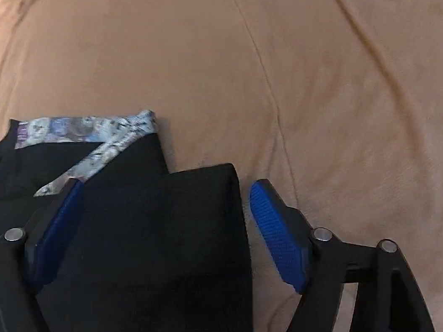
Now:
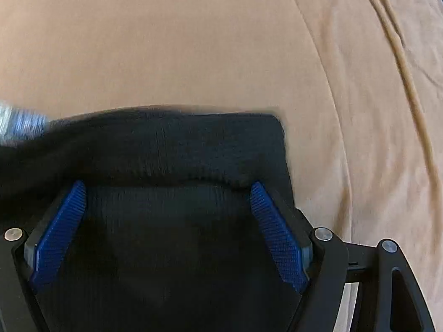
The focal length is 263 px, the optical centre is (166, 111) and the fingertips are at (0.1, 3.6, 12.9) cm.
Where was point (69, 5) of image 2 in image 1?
[81, 50]
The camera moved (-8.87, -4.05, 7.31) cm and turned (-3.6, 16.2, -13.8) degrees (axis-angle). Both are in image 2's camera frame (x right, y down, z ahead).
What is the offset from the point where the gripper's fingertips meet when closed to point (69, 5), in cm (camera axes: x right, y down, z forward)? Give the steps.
Same point in image 1: (81, 50)
Lens distortion: large, but it mostly cancels out here
Without the rotation = (81, 50) rotated by (3.6, -16.2, 13.8) degrees = (9, -9)
Parallax in x = 9 - 69 = -60 px
Pixels from centre = 9 - 166 = -157 px
Depth = (focal length · move right - pixels from centre · move ahead) / parallax = (263 · (-8.87) - (-157) · 7.31) / (-60) = (-2332.81 - (-1147.67)) / (-60) = -1185.14 / (-60) = 19.8 cm
Right of the camera ≈ -8.1 cm
Down from the camera ≈ -8.9 cm
Offset = (right, down, depth) - fingertips = (-8.1, -8.9, 19.8) - (0.1, 3.6, 12.9) = (-8.2, -12.5, 6.9) cm
Between the fingers? no
